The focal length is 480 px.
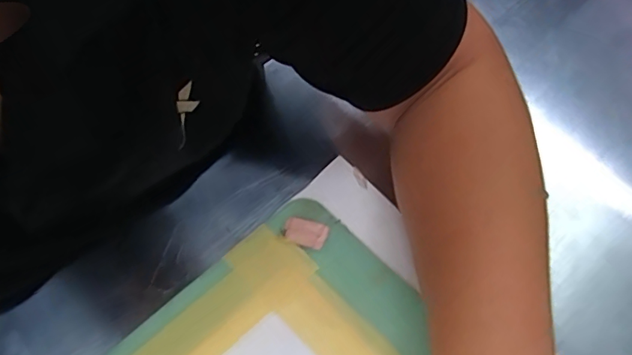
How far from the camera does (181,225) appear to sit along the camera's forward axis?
0.364 m

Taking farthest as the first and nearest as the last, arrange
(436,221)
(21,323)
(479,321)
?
(21,323) > (436,221) > (479,321)

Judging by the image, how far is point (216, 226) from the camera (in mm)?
364

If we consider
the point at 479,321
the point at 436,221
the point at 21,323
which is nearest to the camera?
the point at 479,321

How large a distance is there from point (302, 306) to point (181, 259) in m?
0.095

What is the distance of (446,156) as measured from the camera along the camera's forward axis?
1.029 feet

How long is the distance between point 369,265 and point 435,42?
0.161 m

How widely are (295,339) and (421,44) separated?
213 millimetres

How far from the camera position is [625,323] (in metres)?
0.336

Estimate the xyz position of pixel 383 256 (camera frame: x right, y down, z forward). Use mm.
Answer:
(50, 59, 355)

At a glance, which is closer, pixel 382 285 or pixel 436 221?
pixel 436 221

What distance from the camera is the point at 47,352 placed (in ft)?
1.055

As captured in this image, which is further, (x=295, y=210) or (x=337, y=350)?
(x=295, y=210)

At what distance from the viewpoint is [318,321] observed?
32.9cm

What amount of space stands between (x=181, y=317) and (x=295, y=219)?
10.5 centimetres

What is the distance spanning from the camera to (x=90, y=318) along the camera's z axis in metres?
0.330

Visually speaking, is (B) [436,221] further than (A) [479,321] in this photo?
Yes

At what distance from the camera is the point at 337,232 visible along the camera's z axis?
36.1 cm

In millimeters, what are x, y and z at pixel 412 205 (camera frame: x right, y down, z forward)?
(65, 19, 323)

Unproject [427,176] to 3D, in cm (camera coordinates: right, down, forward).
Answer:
(7.3, -0.1, 31.7)

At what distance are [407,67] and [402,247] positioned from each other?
130 mm

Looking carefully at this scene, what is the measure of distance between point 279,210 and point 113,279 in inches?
5.06

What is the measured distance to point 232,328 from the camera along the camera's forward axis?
0.326 meters
